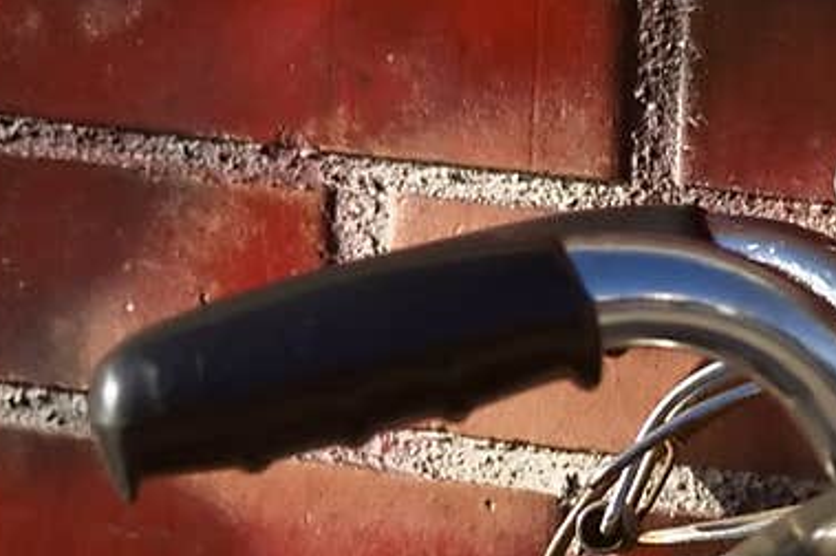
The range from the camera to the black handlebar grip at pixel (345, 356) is 888 mm.
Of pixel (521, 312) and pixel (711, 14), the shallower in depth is pixel (521, 312).
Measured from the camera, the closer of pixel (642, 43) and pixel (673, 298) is pixel (673, 298).
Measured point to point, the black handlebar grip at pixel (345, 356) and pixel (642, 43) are 464 mm apart.
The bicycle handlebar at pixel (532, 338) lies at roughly 896 mm from the camera.
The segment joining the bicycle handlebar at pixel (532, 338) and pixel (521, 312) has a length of 6 mm.
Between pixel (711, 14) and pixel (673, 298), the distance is 438 mm.
